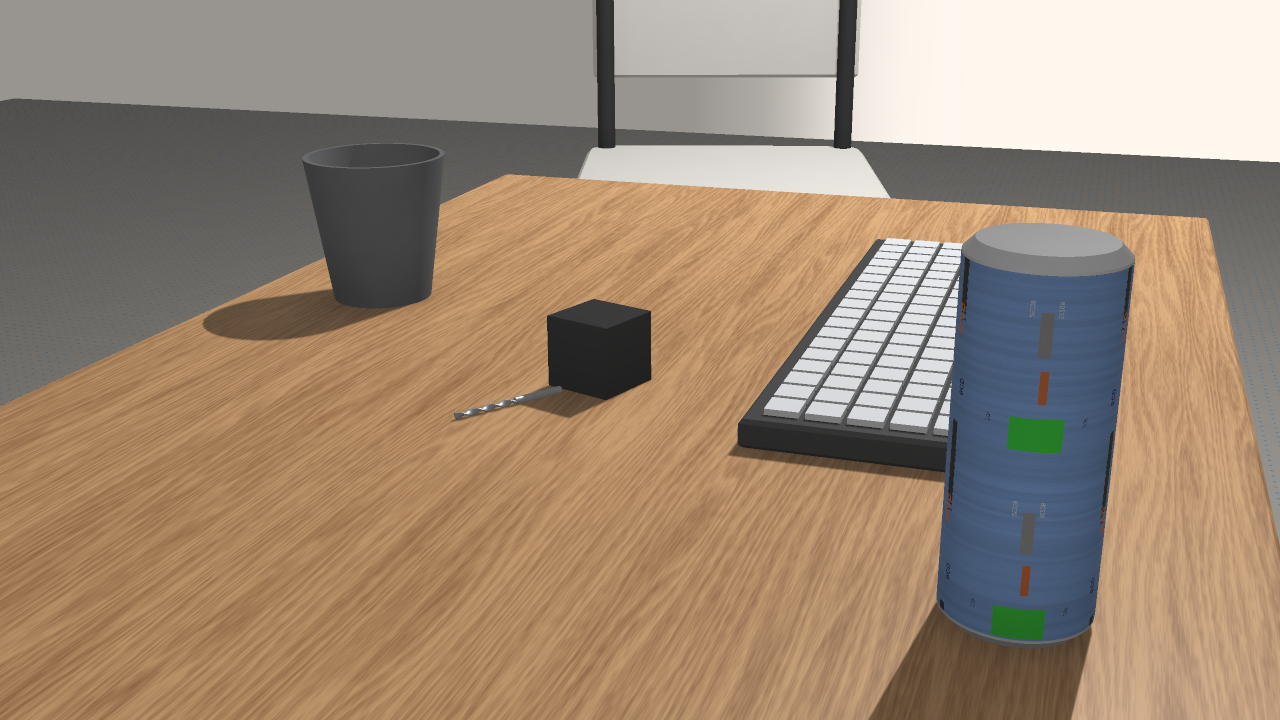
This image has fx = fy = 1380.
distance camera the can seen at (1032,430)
431 mm
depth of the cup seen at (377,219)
812 mm
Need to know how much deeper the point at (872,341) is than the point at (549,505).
150 mm
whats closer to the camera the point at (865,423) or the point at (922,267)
The point at (865,423)
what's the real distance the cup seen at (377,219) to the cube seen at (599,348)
205 mm
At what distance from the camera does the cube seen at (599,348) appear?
678 mm
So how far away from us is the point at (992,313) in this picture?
428 mm
